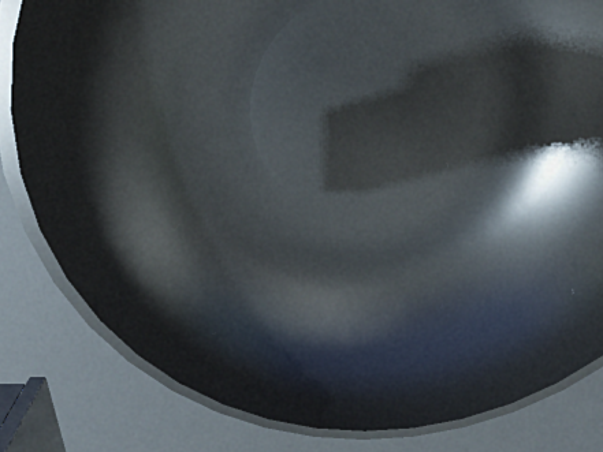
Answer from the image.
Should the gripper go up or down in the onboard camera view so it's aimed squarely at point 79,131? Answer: up
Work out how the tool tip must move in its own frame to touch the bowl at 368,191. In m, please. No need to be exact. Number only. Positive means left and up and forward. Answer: (-0.01, 0.00, 0.08)
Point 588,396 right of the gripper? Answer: Yes.
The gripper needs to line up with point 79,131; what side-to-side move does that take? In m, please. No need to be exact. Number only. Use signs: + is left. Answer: 0.05
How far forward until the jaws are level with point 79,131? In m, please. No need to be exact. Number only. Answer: 0.06
